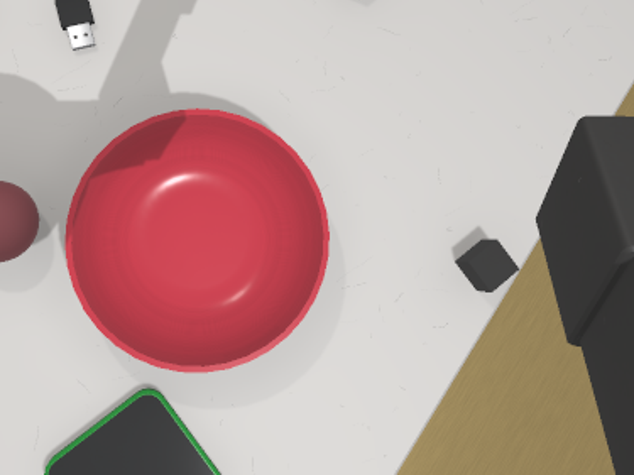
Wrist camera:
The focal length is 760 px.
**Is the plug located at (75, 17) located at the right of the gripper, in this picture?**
no

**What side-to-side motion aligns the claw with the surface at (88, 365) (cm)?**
8.8cm left

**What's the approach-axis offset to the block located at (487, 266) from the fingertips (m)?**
0.147m

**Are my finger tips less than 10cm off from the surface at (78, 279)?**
no

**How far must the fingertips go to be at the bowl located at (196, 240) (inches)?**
11.1in

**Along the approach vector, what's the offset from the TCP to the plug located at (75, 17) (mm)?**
239mm

